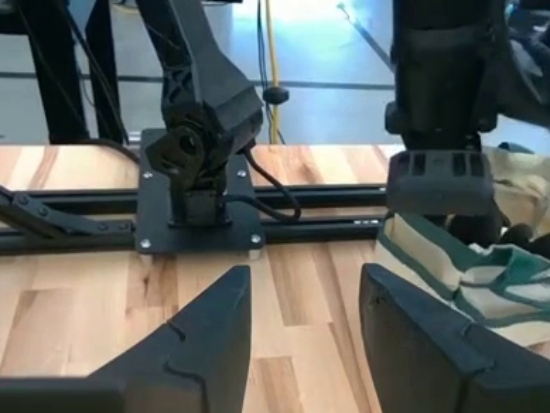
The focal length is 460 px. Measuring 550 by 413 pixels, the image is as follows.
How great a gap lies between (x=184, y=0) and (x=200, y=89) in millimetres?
71

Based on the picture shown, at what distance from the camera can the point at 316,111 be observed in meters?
2.50

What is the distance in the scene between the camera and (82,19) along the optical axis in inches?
35.52

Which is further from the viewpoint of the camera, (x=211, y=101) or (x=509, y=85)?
(x=211, y=101)

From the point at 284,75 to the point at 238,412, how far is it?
281.3cm

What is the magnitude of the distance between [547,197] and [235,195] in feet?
0.97

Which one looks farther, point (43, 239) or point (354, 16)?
point (354, 16)

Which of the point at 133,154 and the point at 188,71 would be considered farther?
the point at 133,154

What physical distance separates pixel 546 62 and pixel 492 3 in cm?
5.0

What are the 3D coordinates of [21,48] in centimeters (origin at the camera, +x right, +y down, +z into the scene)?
(-149.9, -93.3, 266.4)

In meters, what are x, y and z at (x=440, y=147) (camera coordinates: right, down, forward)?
(0.104, -0.037, 0.290)

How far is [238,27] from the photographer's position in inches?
126.83

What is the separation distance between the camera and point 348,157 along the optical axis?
63.0 centimetres

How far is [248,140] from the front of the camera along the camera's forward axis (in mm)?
410

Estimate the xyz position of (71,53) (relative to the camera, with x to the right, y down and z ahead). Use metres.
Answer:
(-0.370, -0.279, 0.822)

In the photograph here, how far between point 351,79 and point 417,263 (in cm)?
265.2

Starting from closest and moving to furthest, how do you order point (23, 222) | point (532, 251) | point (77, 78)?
point (532, 251) → point (23, 222) → point (77, 78)

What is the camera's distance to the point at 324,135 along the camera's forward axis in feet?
7.61

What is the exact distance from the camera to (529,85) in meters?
0.26

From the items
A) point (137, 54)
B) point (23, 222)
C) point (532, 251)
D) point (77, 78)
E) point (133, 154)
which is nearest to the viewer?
point (532, 251)

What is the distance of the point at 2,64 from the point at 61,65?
2.10m

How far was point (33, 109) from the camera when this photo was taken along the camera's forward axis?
219.8 centimetres

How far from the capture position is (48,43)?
801 mm
